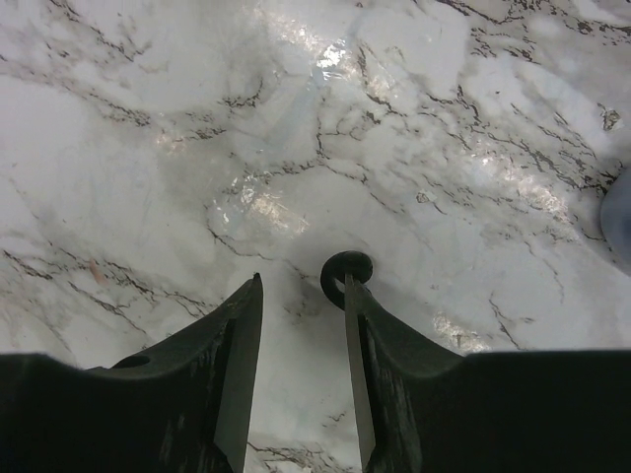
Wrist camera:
**Give me the range from the camera to the table located at (148, 117). Report lengths in metres. Round it.**
0.17

**Give me the range from the camera to point (516, 119). Report lengths in metres. Round it.**
0.14

**Give me the range from the camera to point (411, 52). Report lengths in metres. Round it.**
0.14

**Give me the range from the camera to point (31, 115). Report lengths in metres. Round it.**
0.18

